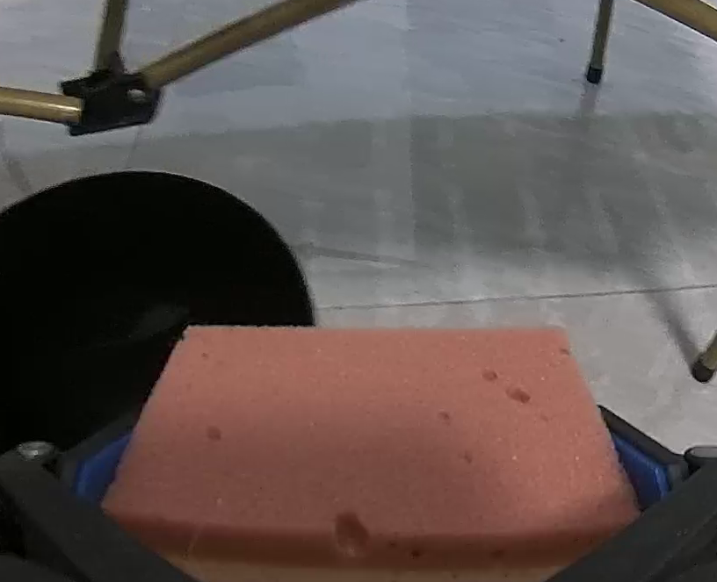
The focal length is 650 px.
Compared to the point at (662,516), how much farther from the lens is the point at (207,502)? Just about 3 cm.
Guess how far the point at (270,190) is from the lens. It's roughly 68 cm from the lens.
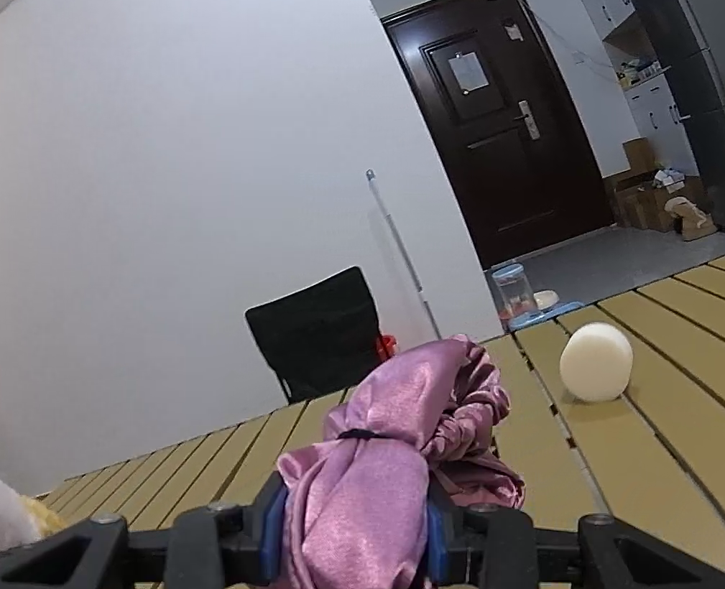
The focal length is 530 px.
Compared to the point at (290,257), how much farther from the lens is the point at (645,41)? Just about 119 cm.
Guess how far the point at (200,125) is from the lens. It's roughly 191 cm from the lens.
